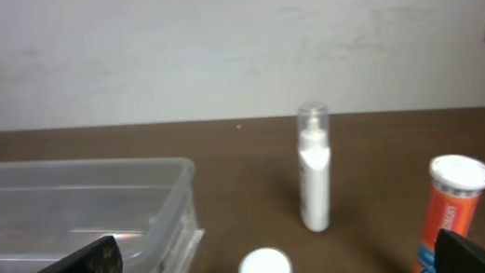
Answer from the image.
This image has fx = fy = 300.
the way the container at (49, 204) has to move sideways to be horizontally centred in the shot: right.
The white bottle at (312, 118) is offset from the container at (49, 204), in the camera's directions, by 310 millimetres to the right, 99 millimetres up and 67 millimetres back.
